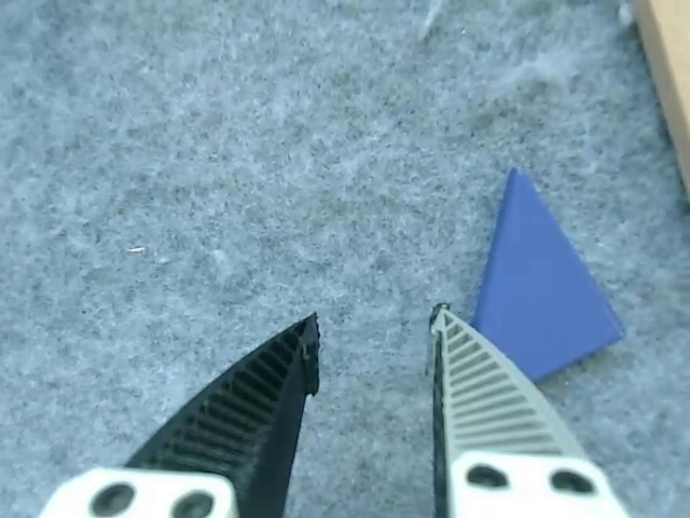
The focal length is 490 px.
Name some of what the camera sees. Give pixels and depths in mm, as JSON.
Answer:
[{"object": "dark blue triangle", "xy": [539, 281], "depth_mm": 115}]

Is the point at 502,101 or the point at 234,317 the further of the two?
the point at 234,317

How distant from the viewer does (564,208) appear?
4.71 inches

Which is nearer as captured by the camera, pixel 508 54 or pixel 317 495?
pixel 508 54

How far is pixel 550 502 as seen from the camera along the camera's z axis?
0.069 m

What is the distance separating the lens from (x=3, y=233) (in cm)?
14.6

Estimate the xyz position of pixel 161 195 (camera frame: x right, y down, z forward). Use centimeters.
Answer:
(-5.1, -1.7, 13.6)

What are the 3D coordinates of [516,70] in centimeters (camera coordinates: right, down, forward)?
(4.1, -4.4, 11.5)

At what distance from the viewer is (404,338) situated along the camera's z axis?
13.2 centimetres

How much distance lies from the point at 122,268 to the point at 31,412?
0.201 feet

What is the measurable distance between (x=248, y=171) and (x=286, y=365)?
0.054 m

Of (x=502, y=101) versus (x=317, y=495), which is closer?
(x=502, y=101)

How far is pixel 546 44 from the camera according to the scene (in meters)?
0.113

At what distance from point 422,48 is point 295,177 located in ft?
0.146

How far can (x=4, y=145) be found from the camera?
0.462 ft

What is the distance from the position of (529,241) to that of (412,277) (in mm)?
31

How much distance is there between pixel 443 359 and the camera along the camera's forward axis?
10.6cm

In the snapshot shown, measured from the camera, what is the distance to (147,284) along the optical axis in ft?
0.464
